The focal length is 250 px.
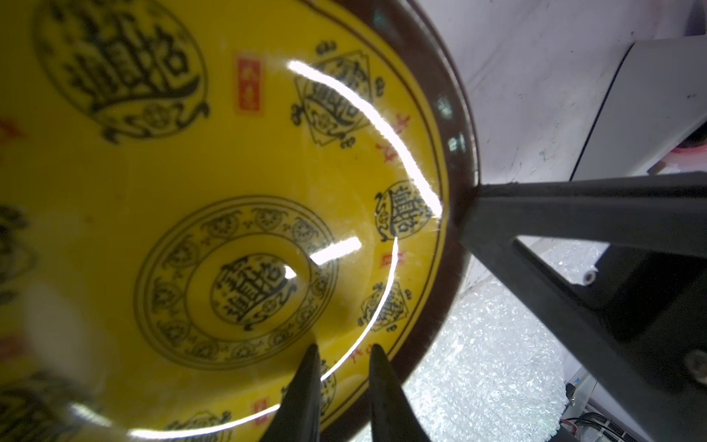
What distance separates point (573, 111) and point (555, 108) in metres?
0.023

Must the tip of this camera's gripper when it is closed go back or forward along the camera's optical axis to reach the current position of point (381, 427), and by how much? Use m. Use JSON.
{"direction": "back", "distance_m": 0.026}

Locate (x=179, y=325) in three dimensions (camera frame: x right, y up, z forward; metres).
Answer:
(-0.046, -0.027, 0.067)

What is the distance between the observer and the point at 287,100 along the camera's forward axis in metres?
0.062

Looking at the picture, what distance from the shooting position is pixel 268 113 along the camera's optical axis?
0.062m

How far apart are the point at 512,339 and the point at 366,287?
0.655ft

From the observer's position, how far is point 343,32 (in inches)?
2.48

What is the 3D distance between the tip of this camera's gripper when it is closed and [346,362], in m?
0.008

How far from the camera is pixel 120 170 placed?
0.170ft

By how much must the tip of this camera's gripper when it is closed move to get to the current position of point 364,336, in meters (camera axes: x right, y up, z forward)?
(0.006, 0.004, 0.007)

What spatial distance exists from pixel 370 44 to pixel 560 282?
103mm

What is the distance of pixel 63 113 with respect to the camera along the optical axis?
0.149 ft

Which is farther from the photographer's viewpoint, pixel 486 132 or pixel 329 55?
pixel 486 132

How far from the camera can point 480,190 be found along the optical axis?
101mm

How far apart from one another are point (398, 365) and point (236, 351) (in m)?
0.072

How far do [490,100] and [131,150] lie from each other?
13.4 cm

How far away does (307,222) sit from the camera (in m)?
0.075

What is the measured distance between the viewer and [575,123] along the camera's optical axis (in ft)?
0.519

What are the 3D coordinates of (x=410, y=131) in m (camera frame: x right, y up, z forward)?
(0.020, 0.026, 0.081)

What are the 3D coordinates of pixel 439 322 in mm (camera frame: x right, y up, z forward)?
(43, -48, 120)

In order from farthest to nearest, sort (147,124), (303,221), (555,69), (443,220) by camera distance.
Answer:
(555,69)
(443,220)
(303,221)
(147,124)

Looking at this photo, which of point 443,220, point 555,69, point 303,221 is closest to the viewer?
point 303,221

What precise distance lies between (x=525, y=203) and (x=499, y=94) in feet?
0.193

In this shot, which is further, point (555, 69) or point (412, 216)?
point (555, 69)

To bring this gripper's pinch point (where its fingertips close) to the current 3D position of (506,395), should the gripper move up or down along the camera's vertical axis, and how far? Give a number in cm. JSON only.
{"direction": "down", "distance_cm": 12.1}

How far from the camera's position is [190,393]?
7.4 cm

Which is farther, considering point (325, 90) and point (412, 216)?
point (412, 216)
